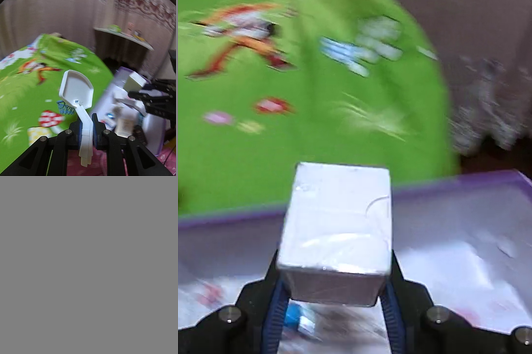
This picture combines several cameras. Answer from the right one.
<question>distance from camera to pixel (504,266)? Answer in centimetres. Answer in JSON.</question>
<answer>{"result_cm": 26.9}</answer>
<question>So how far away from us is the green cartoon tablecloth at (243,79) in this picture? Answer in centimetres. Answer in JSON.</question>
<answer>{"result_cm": 29.1}</answer>
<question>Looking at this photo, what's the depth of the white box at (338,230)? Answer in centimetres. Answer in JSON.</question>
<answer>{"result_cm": 9.0}</answer>
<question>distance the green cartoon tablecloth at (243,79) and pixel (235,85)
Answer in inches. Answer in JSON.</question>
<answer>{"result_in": 0.5}</answer>
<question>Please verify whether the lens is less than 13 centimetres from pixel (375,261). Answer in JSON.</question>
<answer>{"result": true}</answer>
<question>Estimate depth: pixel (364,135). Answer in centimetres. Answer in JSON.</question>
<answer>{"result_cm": 24.6}</answer>
